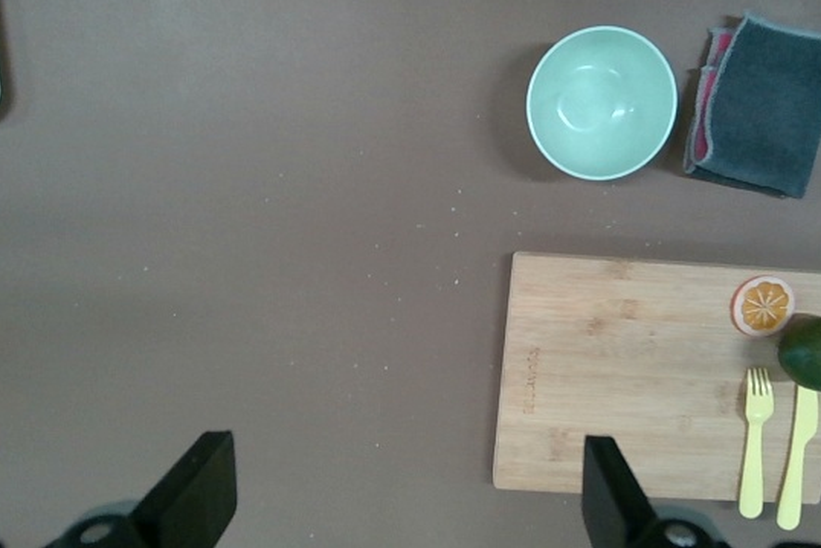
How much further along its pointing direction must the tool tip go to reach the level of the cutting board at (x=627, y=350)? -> In the pointing direction, the distance still to close between the jaws and the cutting board at (x=627, y=350) is 375 millimeters.
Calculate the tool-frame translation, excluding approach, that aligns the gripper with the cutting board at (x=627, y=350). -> The in-plane displacement from the gripper axis to the cutting board at (x=627, y=350) amounts to 176 millimeters to the right and 92 millimeters down.
